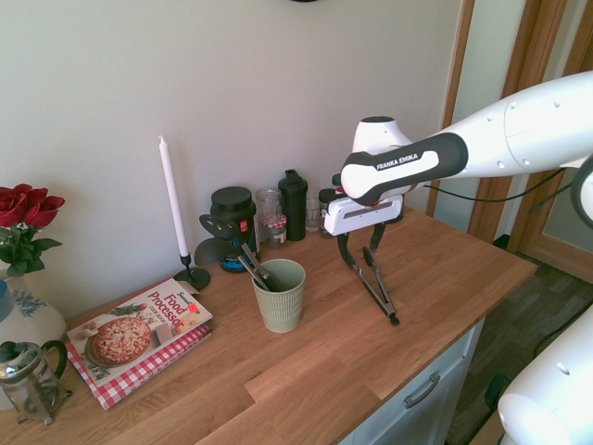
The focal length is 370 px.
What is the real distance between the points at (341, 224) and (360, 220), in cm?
5.3
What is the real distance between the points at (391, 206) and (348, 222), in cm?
12.0
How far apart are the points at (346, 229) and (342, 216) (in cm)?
4.1
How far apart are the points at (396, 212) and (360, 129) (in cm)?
24.7
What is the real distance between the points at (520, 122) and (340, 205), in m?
0.413
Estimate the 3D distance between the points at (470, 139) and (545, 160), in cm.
9.5
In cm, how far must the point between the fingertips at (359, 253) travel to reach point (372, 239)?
5.0
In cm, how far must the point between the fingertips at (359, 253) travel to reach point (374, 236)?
5.9
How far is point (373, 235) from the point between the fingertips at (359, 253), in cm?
5.9
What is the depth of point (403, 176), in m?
0.591
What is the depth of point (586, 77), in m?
0.407
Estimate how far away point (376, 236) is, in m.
0.930
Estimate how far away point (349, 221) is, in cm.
84.7
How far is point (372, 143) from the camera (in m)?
0.744
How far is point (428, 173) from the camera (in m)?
0.554
